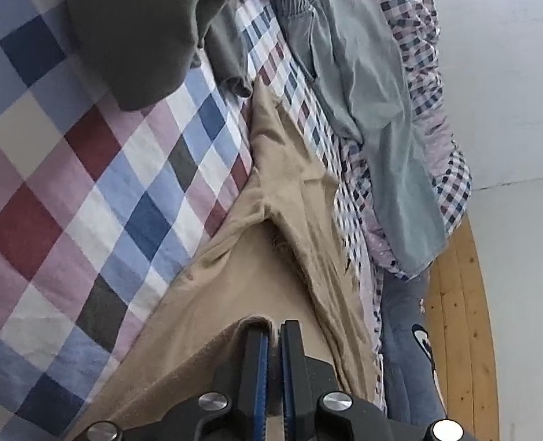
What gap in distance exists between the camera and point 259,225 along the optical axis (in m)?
0.259

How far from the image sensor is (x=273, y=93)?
1.272ft

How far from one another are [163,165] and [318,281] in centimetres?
21.3

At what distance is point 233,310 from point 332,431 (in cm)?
15.0

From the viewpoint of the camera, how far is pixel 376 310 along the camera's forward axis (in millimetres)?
971

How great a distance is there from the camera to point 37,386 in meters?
0.103

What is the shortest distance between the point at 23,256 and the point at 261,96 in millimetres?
288

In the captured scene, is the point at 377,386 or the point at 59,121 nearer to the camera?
the point at 59,121

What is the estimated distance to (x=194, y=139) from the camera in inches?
8.27

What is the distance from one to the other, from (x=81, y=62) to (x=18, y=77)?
0.033 m

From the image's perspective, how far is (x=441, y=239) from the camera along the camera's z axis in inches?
39.40

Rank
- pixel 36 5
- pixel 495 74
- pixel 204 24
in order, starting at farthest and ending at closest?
pixel 495 74 > pixel 204 24 > pixel 36 5

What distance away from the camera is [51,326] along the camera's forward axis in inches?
4.37

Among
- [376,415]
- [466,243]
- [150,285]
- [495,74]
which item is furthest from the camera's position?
[466,243]

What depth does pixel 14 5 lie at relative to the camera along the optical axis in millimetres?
95

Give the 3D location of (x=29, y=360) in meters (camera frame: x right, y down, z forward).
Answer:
(-0.089, 0.050, 0.102)

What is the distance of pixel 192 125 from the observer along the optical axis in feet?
0.687

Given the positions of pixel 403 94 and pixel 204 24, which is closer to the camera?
pixel 204 24

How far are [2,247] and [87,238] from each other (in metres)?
0.038

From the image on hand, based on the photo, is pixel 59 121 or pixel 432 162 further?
pixel 432 162

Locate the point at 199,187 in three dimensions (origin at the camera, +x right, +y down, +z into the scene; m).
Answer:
(-0.043, -0.020, 0.211)

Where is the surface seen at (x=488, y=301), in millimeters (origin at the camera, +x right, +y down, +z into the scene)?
(905, 324, 1253)

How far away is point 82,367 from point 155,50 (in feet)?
0.416
